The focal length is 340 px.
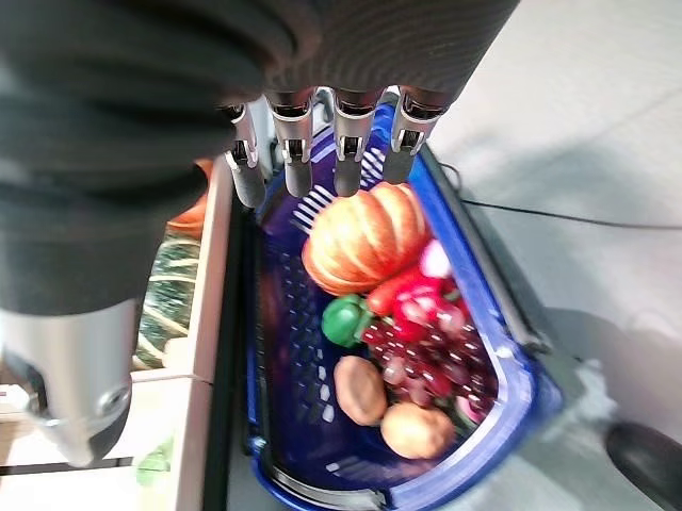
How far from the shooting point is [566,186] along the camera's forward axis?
0.617 metres

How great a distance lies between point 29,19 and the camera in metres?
0.036

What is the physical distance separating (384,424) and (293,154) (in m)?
0.393

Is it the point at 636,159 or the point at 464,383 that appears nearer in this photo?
the point at 464,383

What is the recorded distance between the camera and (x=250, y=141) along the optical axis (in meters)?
0.141

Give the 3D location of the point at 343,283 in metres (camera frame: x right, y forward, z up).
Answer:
(0.031, 0.516, -0.014)

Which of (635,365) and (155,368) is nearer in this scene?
(155,368)

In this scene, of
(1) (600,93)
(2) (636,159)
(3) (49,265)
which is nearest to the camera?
(3) (49,265)

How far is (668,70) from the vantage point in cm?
57.3

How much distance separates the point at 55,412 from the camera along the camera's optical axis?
0.211 feet

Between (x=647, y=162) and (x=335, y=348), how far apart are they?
0.593m

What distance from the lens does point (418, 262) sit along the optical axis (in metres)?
0.506

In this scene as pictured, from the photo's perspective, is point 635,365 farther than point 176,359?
Yes

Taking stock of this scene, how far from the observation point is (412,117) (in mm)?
139

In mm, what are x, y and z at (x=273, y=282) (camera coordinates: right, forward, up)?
(-79, 531, -12)

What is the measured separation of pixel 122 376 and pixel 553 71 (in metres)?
0.941

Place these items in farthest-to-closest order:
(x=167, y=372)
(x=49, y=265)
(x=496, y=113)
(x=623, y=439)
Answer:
(x=496, y=113) > (x=623, y=439) > (x=167, y=372) > (x=49, y=265)

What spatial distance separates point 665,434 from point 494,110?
2.207ft

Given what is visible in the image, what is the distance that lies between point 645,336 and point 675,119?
36.7 cm

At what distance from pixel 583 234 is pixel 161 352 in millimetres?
665

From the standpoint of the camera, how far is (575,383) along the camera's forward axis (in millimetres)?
517

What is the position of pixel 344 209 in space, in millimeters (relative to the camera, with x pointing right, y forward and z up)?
(30, 480, 93)

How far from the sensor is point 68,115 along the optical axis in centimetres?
4.2
